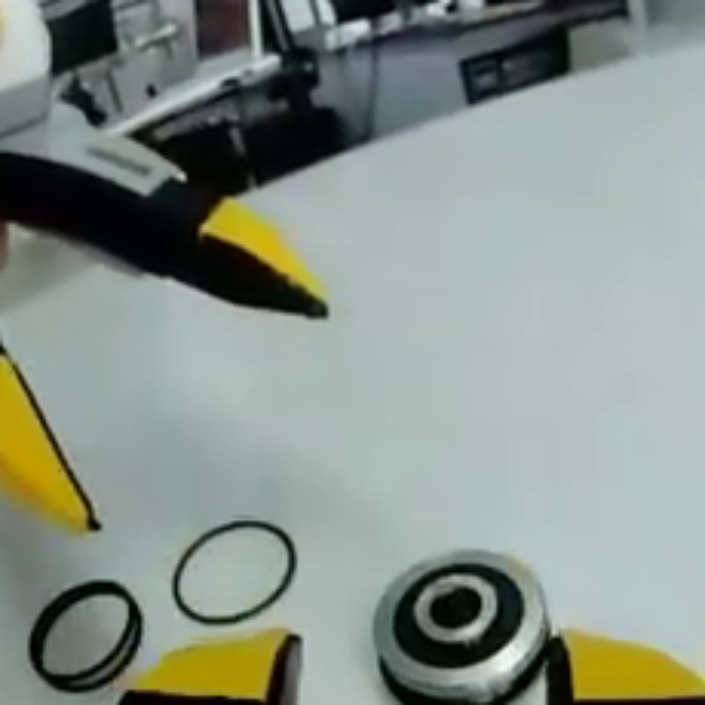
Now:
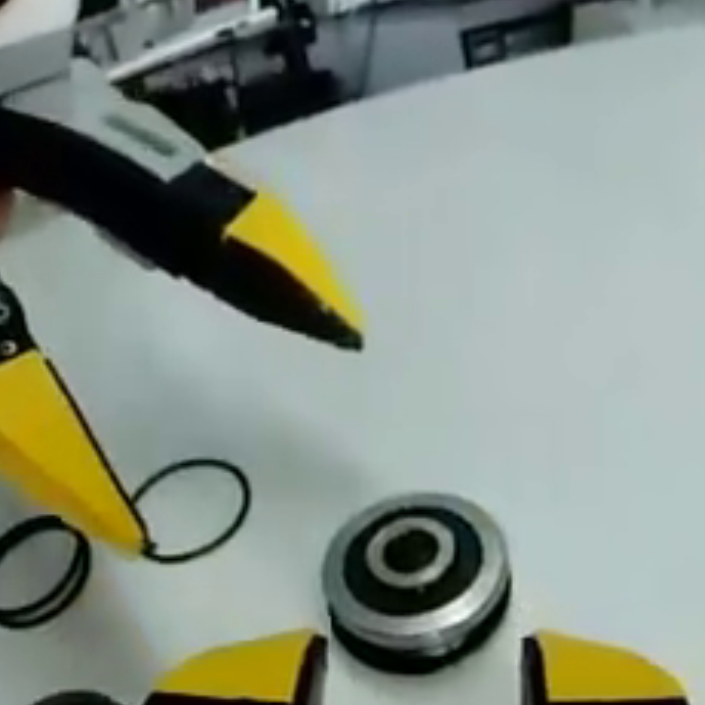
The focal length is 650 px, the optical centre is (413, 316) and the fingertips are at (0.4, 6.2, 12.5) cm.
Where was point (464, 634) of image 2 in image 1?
[509, 682]
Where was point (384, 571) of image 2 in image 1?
[432, 627]
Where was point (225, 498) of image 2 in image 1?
[271, 559]
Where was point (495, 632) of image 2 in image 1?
[536, 678]
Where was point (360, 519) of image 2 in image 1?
[405, 578]
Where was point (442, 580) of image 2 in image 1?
[487, 634]
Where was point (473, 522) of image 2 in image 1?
[513, 576]
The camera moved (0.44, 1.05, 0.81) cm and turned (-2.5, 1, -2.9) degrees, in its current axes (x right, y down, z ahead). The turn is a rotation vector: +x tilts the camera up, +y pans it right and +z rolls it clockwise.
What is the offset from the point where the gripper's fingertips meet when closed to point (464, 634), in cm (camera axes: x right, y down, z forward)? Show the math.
Match in image 1: (509, 682)
Lens distortion: too large to triangulate
Estimated depth ≈ 12.7 cm
Right of the camera ≈ 1.1 cm
Down from the camera ≈ 6.8 cm
Offset = (right, down, depth) - fingertips = (1.1, 6.8, 12.7) - (0.4, 6.2, 12.5) = (0.7, 0.6, 0.2) cm
Is that point where the fingertips would close? yes
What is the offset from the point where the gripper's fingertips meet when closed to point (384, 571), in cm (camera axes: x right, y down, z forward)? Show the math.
Match in image 1: (432, 627)
Lens distortion: too large to triangulate
Estimated depth ≈ 13.4 cm
Right of the camera ≈ -0.6 cm
Down from the camera ≈ 5.6 cm
Offset = (right, down, depth) - fingertips = (-0.6, 5.6, 13.4) - (0.4, 6.2, 12.5) = (-1.0, -0.6, 0.9) cm
Is that point where the fingertips would close? maybe
